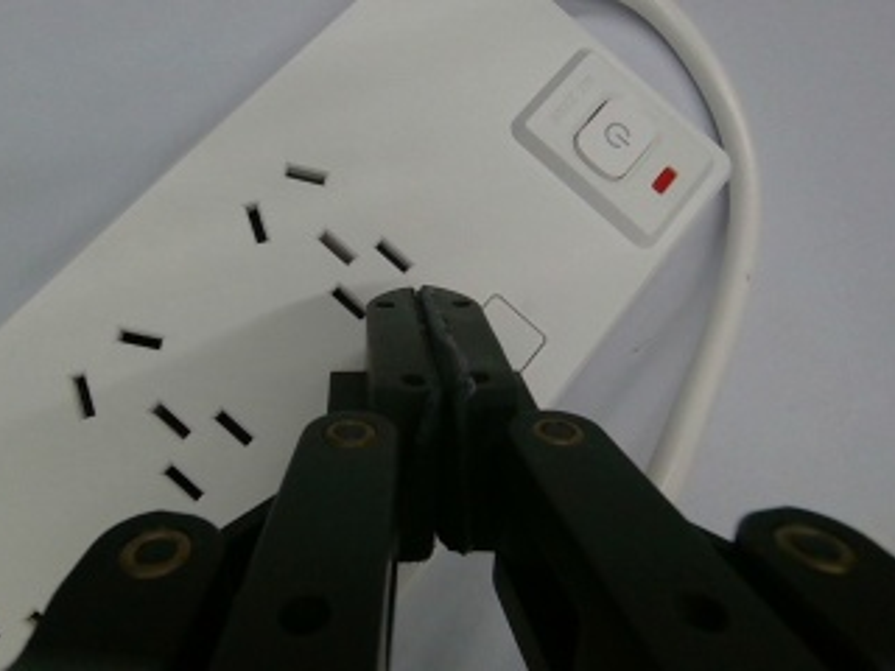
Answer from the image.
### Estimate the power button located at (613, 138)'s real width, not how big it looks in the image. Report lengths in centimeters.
My estimate is 1.3 centimeters.

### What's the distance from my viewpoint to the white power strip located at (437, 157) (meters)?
Its depth is about 0.123 meters.

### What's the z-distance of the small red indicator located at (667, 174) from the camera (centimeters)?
Around 12.8 centimeters.

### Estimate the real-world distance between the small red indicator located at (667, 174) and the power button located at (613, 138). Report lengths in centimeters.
Around 1.4 centimeters, point to point.

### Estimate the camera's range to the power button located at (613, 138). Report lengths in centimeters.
Looks like 12.7 centimeters.

